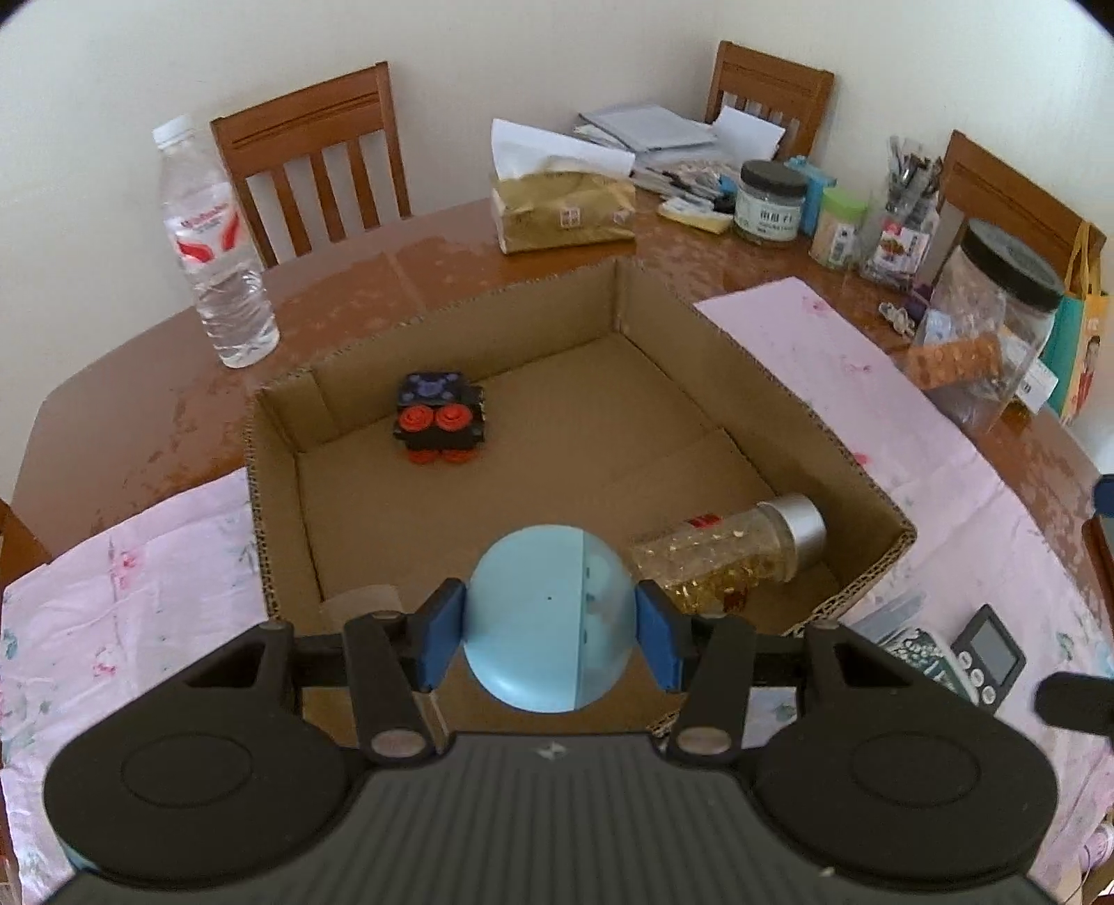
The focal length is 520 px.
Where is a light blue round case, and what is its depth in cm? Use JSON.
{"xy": [537, 613], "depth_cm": 13.3}
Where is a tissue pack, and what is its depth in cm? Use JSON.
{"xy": [565, 202], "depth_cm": 42.6}
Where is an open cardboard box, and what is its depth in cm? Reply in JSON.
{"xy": [697, 328], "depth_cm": 27.7}
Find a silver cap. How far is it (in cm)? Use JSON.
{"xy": [803, 532], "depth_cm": 20.6}
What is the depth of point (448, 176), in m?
1.092
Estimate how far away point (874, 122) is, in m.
0.790
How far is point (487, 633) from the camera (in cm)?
13.3
